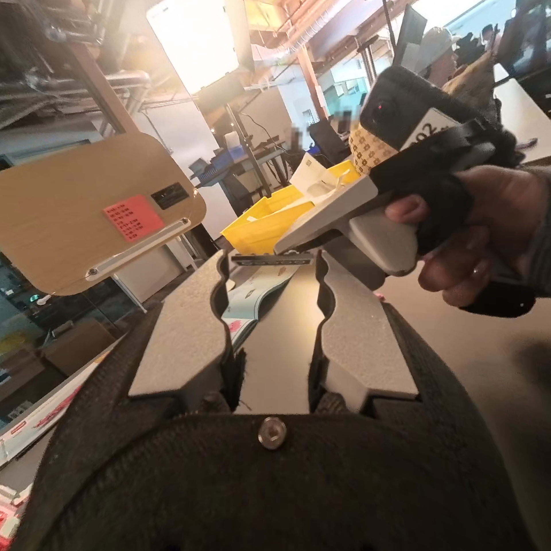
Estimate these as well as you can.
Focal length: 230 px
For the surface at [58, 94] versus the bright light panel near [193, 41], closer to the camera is the bright light panel near [193, 41].
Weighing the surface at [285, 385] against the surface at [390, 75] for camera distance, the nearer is the surface at [390, 75].
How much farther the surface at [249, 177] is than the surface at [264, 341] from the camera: 3.846 metres.
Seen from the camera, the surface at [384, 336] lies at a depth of 0.078 metres.
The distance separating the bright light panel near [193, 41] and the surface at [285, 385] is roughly 0.956 metres.
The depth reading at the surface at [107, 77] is 2.625 metres.
